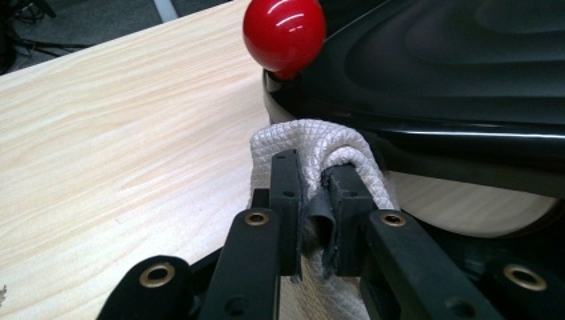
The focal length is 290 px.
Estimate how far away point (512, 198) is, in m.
0.22
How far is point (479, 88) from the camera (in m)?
0.11
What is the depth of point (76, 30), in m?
1.23
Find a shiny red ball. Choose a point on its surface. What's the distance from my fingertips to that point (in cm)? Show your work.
Where the fingertips would meet: at (308, 176), depth ≈ 11.2 cm
Shiny red ball: at (284, 30), depth ≈ 10.2 cm
Forward = object depth - fingertip depth = 10.2 - 11.2 = -1.0 cm
Right of the fingertips ≈ -0.9 cm
Down from the fingertips ≈ -5.3 cm
Total distance = √(forward² + right² + down²) = √((-1.0)² + (-0.9)² + (-5.3)²) = 5.5 cm
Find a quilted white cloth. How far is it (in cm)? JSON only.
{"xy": [313, 142], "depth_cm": 9.8}
